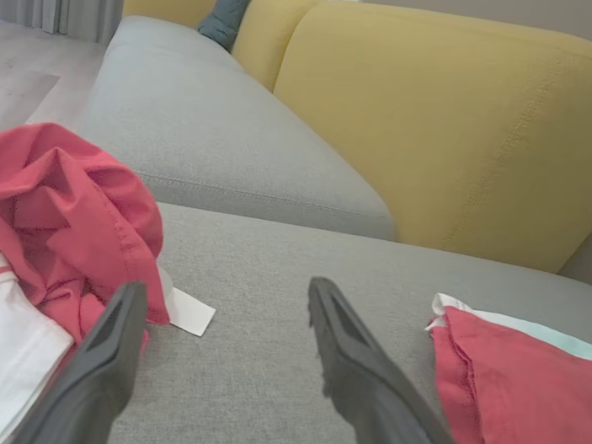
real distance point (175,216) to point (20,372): 24.7 centimetres
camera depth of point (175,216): 40.2 centimetres
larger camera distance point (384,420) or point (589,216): Point (589,216)
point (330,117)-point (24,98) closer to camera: Point (330,117)
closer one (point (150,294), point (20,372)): Point (20,372)
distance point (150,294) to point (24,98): 182.1 centimetres
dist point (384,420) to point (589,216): 86.8 centimetres
